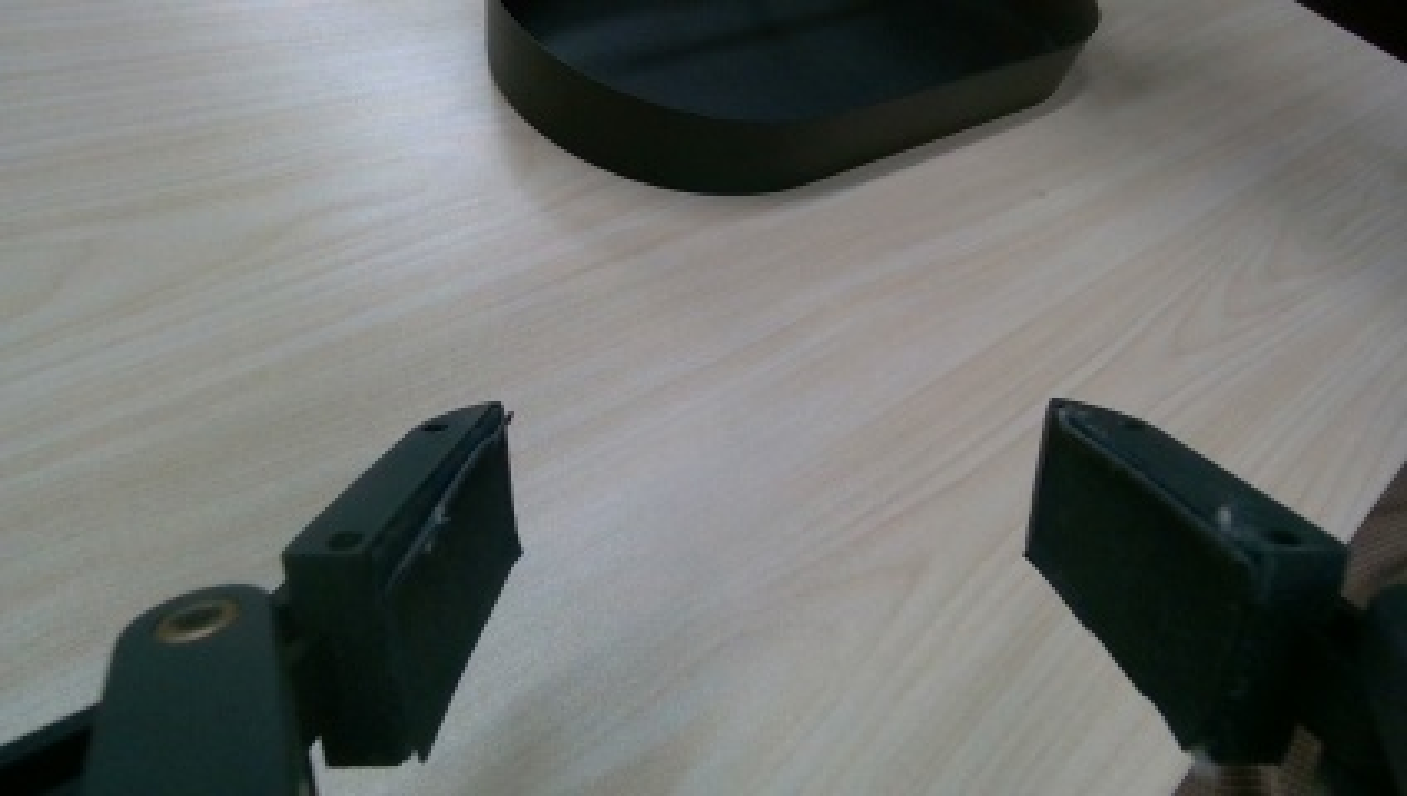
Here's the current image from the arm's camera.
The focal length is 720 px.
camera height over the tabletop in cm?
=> Approx. 15.5 cm
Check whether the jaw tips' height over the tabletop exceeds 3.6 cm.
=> Yes
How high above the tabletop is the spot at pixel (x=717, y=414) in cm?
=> Approx. 0.0 cm
